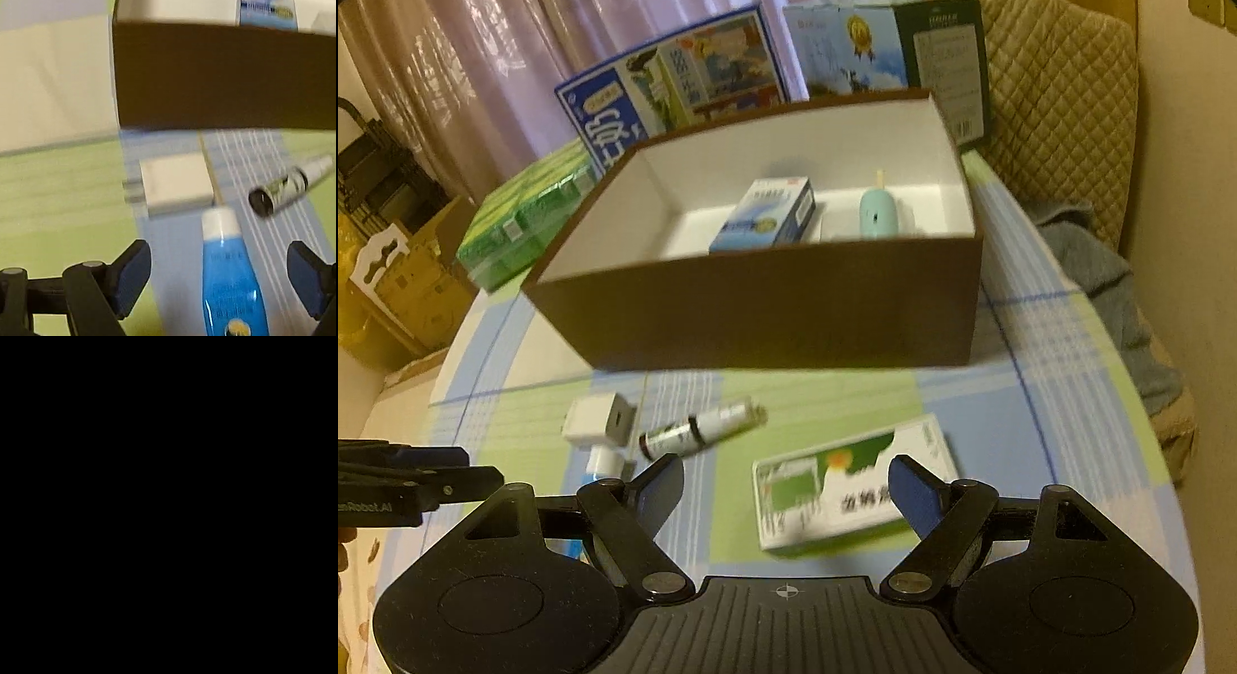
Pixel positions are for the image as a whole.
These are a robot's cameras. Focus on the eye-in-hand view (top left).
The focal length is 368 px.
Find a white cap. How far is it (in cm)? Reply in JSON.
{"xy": [220, 224], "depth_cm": 25.6}
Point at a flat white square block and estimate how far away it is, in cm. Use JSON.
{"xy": [177, 185], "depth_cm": 26.9}
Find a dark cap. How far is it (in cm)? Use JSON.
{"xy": [260, 202], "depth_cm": 28.5}
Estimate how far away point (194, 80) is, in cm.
27.2
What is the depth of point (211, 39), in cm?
23.8
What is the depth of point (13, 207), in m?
0.260
